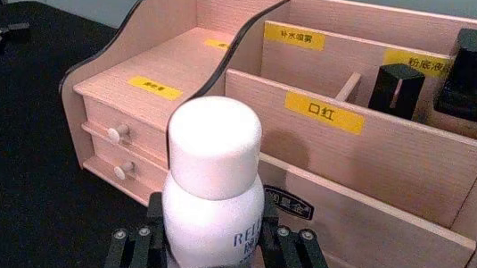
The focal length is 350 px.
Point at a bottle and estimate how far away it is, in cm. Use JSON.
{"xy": [213, 194], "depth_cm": 12.2}
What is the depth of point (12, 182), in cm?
30.8
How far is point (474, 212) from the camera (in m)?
0.167
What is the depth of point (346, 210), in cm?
17.5
